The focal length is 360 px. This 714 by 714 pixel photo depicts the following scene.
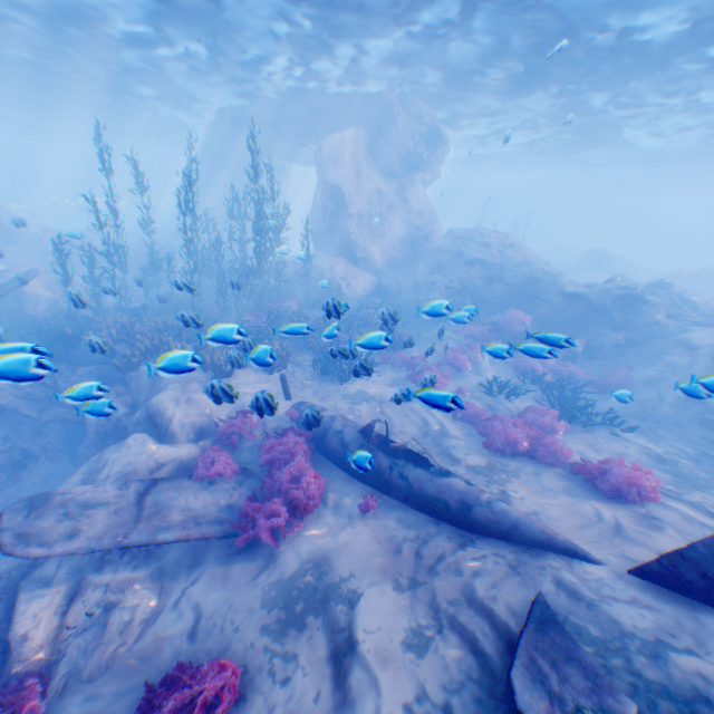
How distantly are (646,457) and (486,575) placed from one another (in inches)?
306

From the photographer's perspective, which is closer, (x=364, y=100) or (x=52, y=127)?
(x=364, y=100)

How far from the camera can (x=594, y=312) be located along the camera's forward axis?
16.4m

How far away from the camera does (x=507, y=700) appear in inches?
138

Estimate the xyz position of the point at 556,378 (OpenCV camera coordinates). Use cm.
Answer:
(786, 86, 1409)

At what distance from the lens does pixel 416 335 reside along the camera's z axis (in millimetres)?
17297

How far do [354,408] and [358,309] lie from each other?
8.05 metres

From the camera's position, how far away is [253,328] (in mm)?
14664

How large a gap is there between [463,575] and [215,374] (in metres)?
9.31

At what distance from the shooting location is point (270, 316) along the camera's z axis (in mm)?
15938

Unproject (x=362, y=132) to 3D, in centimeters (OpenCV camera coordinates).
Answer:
(31, -1385, 2200)

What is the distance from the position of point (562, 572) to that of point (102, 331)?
16.6 m

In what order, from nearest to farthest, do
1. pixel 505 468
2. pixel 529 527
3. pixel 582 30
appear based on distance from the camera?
pixel 529 527 → pixel 505 468 → pixel 582 30

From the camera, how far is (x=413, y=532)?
6328mm

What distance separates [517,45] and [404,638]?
2003 cm

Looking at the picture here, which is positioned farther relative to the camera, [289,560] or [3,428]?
[3,428]

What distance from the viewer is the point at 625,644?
3.81m

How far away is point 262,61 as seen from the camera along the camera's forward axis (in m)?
18.4

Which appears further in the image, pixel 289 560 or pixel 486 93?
pixel 486 93

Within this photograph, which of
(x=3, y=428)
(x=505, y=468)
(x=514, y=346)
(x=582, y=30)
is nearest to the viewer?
(x=514, y=346)

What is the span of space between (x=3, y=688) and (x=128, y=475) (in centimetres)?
380

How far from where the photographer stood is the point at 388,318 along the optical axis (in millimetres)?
10086

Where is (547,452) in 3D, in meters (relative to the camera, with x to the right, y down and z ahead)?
(4.70, 2.36, 8.82)
